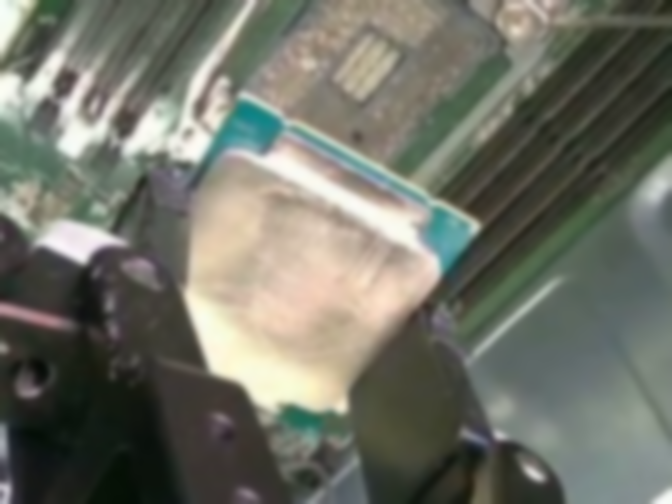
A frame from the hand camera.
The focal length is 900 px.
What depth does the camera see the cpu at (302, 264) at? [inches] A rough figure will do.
6
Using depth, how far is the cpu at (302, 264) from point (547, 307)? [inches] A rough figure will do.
7
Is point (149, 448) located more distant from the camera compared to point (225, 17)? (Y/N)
N.
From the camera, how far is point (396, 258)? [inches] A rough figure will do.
6
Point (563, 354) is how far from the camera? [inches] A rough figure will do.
11
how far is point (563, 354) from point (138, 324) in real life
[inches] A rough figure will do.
8
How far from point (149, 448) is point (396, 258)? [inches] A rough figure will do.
3
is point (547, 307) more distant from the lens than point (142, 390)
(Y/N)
Y.
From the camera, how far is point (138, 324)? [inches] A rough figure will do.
4
